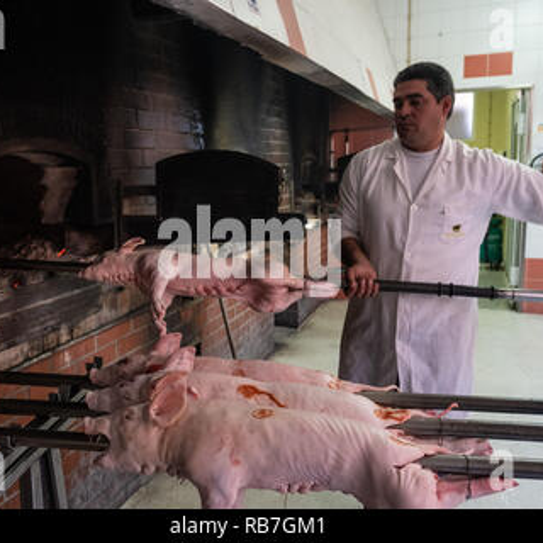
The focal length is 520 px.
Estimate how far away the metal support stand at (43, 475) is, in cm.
162.0
